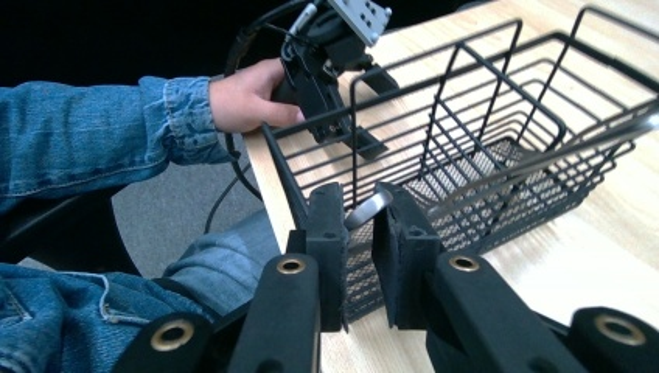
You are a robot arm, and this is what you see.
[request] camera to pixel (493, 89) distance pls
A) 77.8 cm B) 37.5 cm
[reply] B)
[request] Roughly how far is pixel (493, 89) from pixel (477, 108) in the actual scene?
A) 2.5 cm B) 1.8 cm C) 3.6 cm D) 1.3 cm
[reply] C)
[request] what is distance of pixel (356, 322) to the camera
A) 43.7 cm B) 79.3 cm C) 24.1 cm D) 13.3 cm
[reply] C)
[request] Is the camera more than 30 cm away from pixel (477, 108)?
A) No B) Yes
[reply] B)
